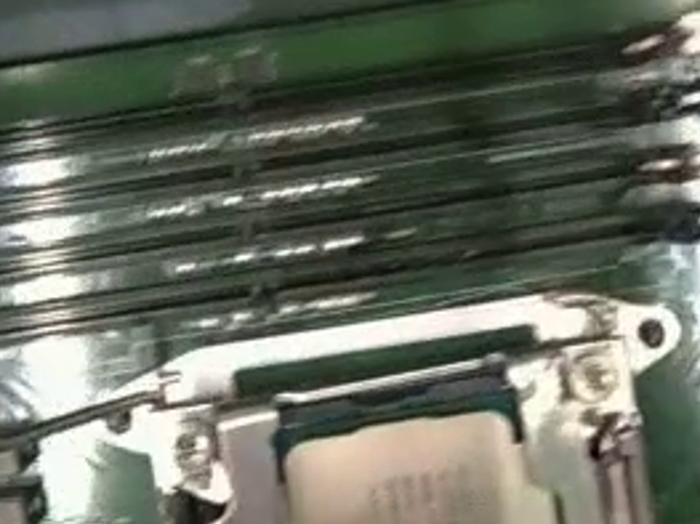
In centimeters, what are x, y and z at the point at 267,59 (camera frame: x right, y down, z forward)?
(-1.4, -3.5, 18.2)

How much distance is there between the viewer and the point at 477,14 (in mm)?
181

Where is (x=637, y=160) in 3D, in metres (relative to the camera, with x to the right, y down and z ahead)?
(0.050, -0.018, 0.182)

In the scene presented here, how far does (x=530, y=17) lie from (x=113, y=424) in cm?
10.2

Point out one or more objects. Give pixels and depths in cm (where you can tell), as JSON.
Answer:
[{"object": "cpu", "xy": [408, 485], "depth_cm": 18.1}, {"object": "thin wire lever", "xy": [19, 426]}]

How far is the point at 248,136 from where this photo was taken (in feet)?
0.60

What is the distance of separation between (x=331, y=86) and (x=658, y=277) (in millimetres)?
67

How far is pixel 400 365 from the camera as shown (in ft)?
0.61

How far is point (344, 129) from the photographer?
0.18 metres

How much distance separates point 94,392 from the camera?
0.19m

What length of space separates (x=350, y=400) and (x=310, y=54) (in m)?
0.06

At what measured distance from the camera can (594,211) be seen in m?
0.18

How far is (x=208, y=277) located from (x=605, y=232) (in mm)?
70

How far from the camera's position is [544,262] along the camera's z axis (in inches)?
7.31

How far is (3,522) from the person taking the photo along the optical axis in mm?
182
